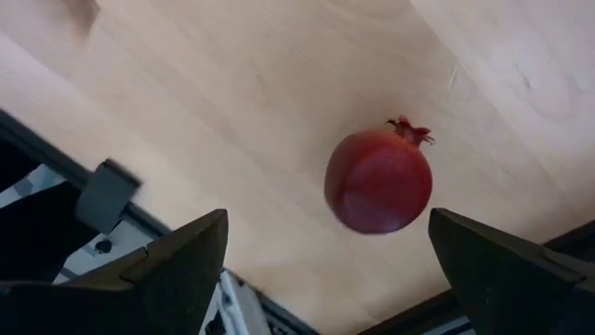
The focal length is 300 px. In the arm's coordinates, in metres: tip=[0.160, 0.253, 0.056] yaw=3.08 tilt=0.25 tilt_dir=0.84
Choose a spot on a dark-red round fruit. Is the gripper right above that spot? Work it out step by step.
Dark-red round fruit: pixel (378, 181)
Going straight down, the gripper lands at: (332, 184)
Offset right in the image ≈ 0.019 m
Offset up in the image ≈ 0.006 m
Image right, in the arm's axes = (cos(yaw), sin(yaw)) = (cos(3.08), sin(3.08)) = (-0.998, 0.062)
Image up, in the arm's axes = (-sin(yaw), cos(yaw)) = (-0.062, -0.998)
Move = offset right × image right + offset up × image up = 0.019 × (-0.998, 0.062) + 0.006 × (-0.062, -0.998) = (-0.019, -0.005) m
Target = tip + move = (0.160, 0.253) + (-0.019, -0.005) = (0.141, 0.248) m
Distance to move = √((-0.019)² + (-0.005)²) = 0.01965 m
Lined up (within 0.02 m)? 0.01965 < 0.02, so yes
